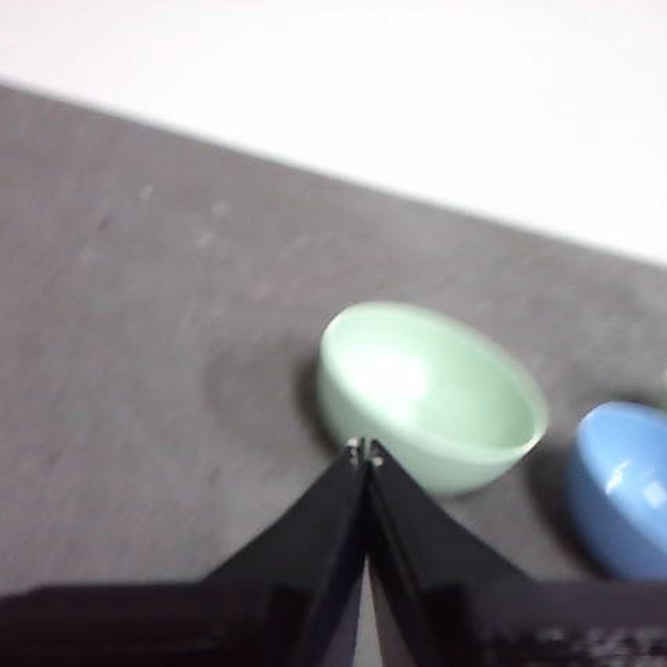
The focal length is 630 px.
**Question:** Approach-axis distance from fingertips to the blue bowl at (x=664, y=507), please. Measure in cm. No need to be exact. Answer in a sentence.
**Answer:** Along where the gripper points, the separation between its tips and the blue bowl at (x=664, y=507) is 24cm.

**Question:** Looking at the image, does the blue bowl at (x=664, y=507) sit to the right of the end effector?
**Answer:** Yes.

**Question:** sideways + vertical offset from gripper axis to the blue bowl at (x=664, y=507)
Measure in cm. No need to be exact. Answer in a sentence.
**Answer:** Aligning the claw with the blue bowl at (x=664, y=507) in the gripper frame takes 20cm to the right and 18cm down.

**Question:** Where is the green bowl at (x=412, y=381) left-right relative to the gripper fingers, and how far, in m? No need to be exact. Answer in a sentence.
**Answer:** The side-to-side move that centers the gripper on the green bowl at (x=412, y=381) is 0.03m to the right.

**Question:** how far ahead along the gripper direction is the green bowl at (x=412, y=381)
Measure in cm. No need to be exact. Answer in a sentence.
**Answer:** The axial distance from the jaws to the green bowl at (x=412, y=381) is 27cm.

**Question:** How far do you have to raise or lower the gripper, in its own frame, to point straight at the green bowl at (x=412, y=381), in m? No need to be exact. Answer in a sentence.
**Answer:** The TCP, moving up or down in the tool frame to center on the green bowl at (x=412, y=381), needs to go 0.11m down.

